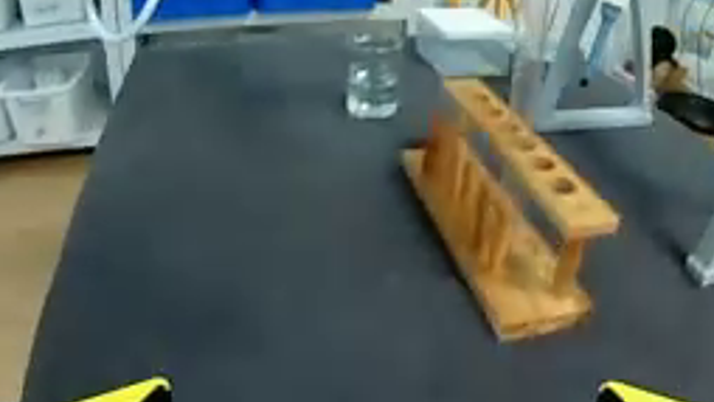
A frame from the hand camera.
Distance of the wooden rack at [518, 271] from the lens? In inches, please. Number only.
15.9
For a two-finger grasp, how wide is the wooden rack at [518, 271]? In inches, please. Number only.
4.0
